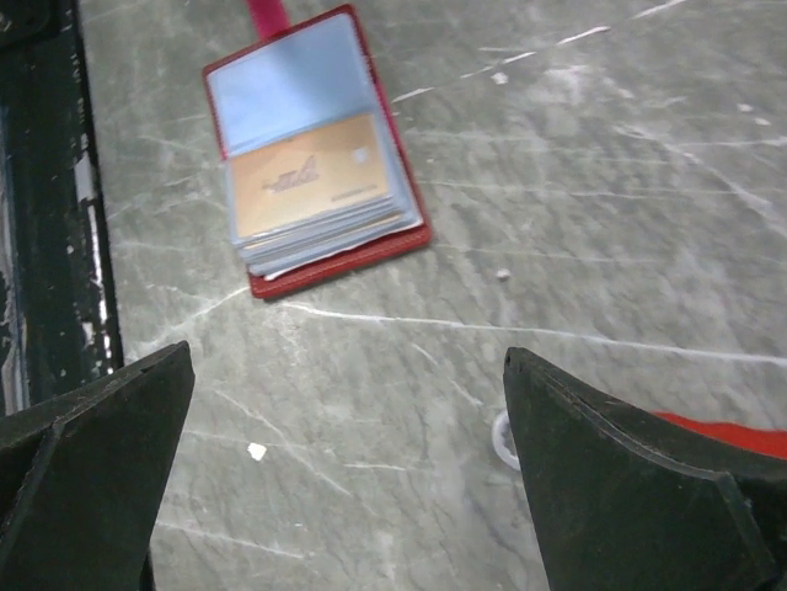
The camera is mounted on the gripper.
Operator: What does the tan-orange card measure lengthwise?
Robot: 3.4 in
